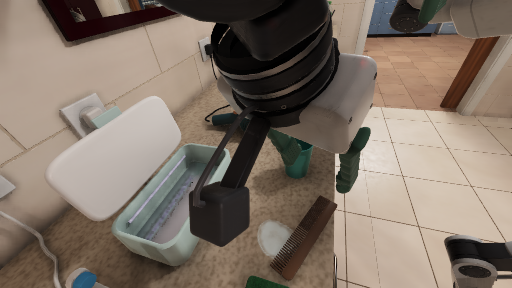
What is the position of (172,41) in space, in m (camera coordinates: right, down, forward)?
(-0.290, -0.356, 0.701)

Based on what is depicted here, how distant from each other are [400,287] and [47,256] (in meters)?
1.313

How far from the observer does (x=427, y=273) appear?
99.5cm

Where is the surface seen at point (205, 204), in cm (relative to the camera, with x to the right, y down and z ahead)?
(-2.3, 2.8, 9.3)

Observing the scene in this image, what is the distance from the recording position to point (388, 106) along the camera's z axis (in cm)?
221.5

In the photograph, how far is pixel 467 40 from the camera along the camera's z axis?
3.776 m

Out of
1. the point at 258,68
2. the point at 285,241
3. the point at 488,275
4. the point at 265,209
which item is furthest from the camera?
the point at 488,275

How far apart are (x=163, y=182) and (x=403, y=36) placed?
221.58 inches

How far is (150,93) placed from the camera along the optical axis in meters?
0.639

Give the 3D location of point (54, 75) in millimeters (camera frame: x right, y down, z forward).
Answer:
(-405, -138, 406)

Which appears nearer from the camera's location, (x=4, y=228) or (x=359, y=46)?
(x=4, y=228)

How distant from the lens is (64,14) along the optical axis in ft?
1.305

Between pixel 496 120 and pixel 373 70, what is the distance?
9.209 ft

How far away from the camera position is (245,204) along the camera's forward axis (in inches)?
4.13

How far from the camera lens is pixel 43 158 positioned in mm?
406

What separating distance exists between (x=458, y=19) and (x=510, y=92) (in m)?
2.107

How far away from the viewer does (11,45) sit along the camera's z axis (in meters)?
0.346

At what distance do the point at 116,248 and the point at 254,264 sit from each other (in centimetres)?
26.1

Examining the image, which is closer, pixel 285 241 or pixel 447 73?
pixel 285 241

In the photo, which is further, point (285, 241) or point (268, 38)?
point (285, 241)

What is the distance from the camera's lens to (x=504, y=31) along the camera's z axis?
0.503 m

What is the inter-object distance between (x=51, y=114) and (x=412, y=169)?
1.943 meters

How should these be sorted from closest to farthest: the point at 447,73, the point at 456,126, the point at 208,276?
the point at 208,276 < the point at 456,126 < the point at 447,73
